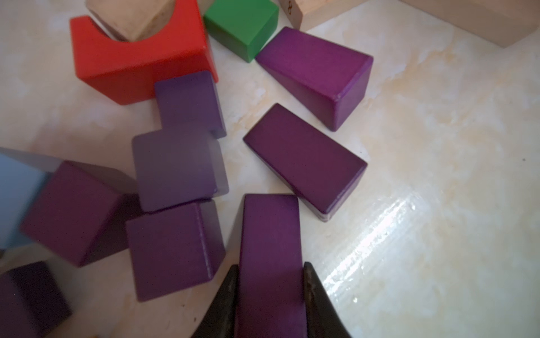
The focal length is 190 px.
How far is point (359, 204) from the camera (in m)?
0.11
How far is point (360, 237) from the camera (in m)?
0.10
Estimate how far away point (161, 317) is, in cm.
9.5
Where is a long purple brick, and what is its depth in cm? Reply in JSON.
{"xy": [270, 315], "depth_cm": 8.0}
